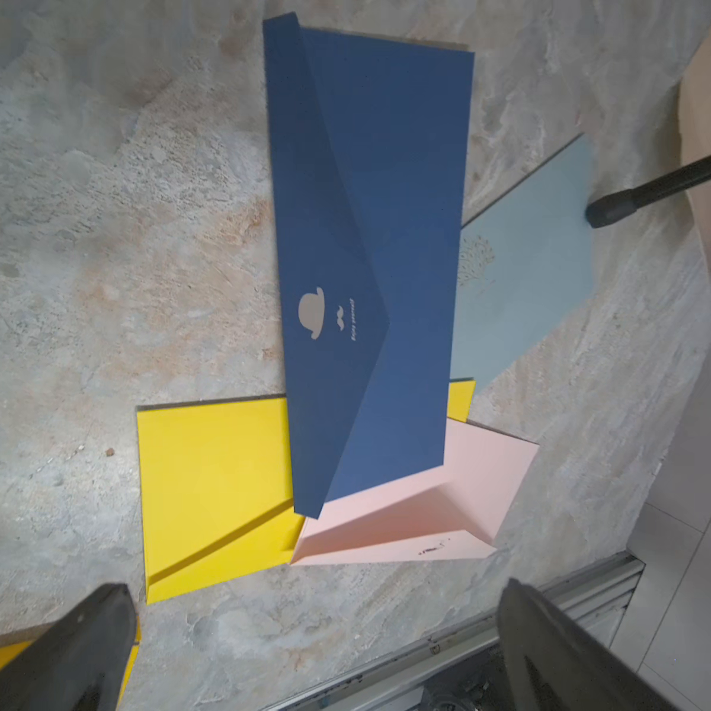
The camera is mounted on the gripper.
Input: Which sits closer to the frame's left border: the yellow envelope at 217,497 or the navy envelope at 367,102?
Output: the yellow envelope
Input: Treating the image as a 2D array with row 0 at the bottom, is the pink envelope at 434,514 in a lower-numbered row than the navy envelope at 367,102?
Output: yes
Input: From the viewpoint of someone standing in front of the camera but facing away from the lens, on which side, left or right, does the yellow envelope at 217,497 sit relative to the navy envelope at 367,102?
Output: left
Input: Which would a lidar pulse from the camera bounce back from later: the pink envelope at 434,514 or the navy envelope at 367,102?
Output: the pink envelope
